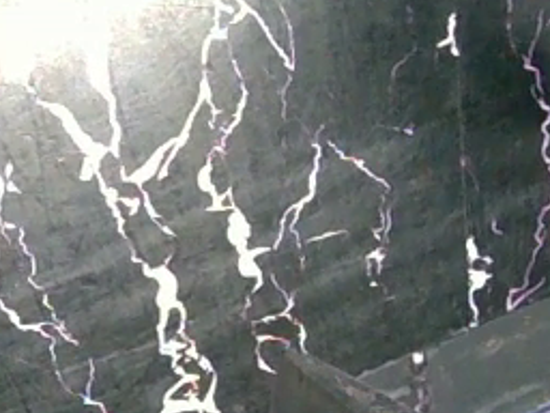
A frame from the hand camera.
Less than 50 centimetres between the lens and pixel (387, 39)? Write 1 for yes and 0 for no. 1
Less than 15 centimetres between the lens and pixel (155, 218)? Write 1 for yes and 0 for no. 0
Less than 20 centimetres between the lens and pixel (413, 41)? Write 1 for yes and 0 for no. 0
